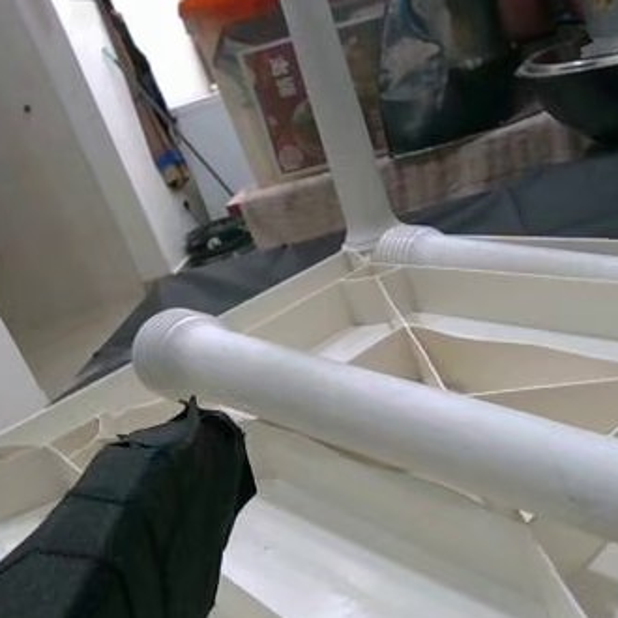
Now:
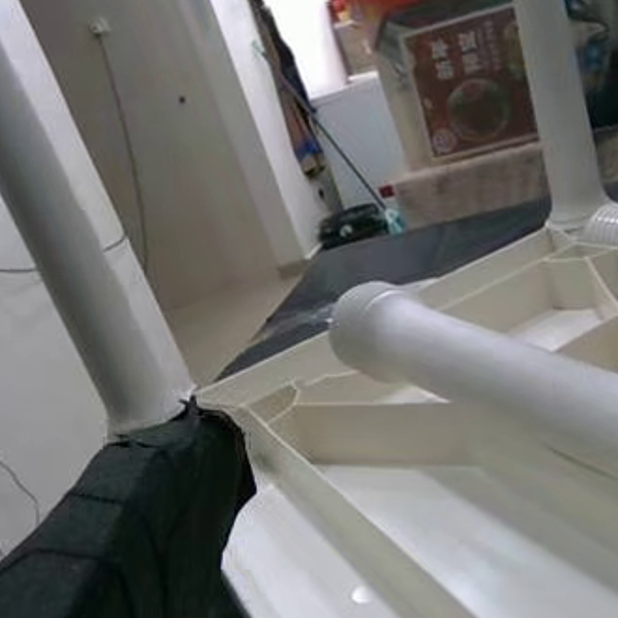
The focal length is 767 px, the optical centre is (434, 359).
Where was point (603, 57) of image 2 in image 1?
[442, 75]
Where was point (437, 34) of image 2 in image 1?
[276, 51]
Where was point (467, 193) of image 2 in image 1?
[315, 209]
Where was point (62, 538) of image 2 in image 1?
on the gripper
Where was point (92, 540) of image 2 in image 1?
on the gripper
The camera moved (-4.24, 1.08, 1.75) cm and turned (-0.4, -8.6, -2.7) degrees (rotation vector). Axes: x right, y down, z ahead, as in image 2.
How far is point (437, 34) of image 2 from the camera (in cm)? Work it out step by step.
In image 1: (276, 51)
Lens distortion: small
Without the rotation = (276, 51) rotated by (0.4, 8.6, 2.7) degrees = (407, 46)
Parallax in x = 407 - 437 = -30 px
Pixels from centre = 407 - 434 = -27 px
Depth = (focal length * move right - pixels from centre * move ahead) / parallax = (767 * (-4.24) - (-27) * 1.75) / (-30) = (-3252.08 - (-47.25)) / (-30) = -3204.83 / (-30) = 106.8 cm
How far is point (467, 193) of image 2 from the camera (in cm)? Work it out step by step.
In image 1: (315, 209)
Lens distortion: small
Without the rotation = (315, 209) rotated by (0.4, 8.6, 2.7) degrees = (438, 202)
Parallax in x = 438 - 467 = -29 px
Pixels from centre = 438 - 434 = 4 px
Depth = (focal length * move right - pixels from centre * move ahead) / parallax = (767 * (-4.24) - 4 * 1.75) / (-29) = (-3252.08 - 7) / (-29) = -3259.08 / (-29) = 112.4 cm
